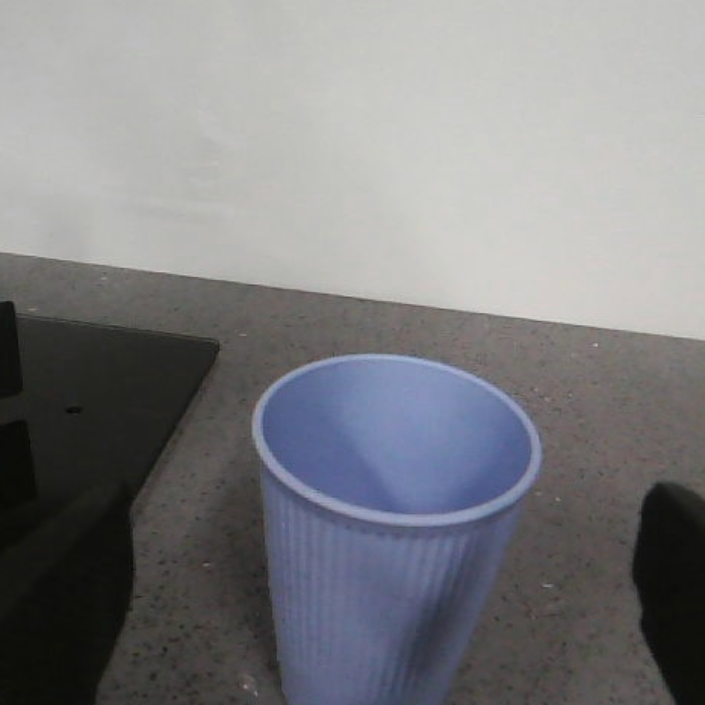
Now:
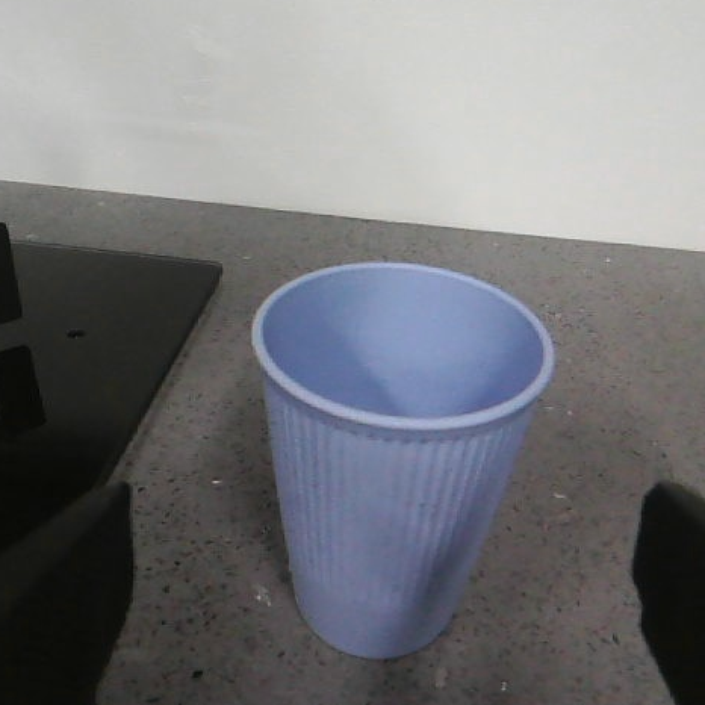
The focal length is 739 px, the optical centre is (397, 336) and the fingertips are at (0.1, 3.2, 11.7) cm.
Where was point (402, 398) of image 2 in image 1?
[393, 492]
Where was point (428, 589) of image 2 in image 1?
[416, 683]
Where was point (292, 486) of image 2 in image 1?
[285, 576]
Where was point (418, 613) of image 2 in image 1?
out of view
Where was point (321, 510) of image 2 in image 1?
[312, 601]
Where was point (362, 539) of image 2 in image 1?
[351, 631]
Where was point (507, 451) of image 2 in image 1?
[496, 545]
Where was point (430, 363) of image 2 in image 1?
[421, 456]
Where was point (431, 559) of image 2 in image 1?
[420, 653]
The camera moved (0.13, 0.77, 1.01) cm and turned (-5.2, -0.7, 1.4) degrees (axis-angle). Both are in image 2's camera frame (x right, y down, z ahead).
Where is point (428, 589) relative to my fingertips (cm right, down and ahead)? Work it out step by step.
Same point in image 1: (416, 683)
Lens distortion: small, but the shift is too small to rely on once the turn is undone
Depth ~ 21.7 cm
Right of the camera = (x - centre x) * depth / focal length = (428 - 397) * 21.7 / 739 = 0.9 cm
Down from the camera = (y - centre y) * depth / focal length = (589 - 336) * 21.7 / 739 = 7.4 cm
Offset = (right, down, depth) - fingertips = (0.9, 7.4, 21.7) - (0.1, 3.2, 11.7) = (0.8, 4.2, 10.0) cm
Between the fingers? no
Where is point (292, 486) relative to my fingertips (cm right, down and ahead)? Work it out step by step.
Same point in image 1: (285, 576)
Lens distortion: small
Corrected for the turn = (285, 576) rotated by (5.2, 0.7, -1.4) degrees = (302, 506)
Parallax in y = 506 - 486 = 20 px
Pixels from centre = 506 - 336 = 170 px
Depth = (focal length * move down - pixels from centre * move ahead) / parallax = (739 * 0.77 - 170 * 1.01) / 20 = (569.03 - 171.7) / 20 = 397.33 / 20 = 19.9 cm
Right of the camera = (x - centre x) * depth / focal length = (292 - 397) * 19.9 / 739 = -2.8 cm
Down from the camera = (y - centre y) * depth / focal length = (486 - 336) * 19.9 / 739 = 4.0 cm
Offset = (right, down, depth) - fingertips = (-2.8, 4.0, 19.9) - (0.1, 3.2, 11.7) = (-2.9, 0.8, 8.2) cm
Between the fingers? no
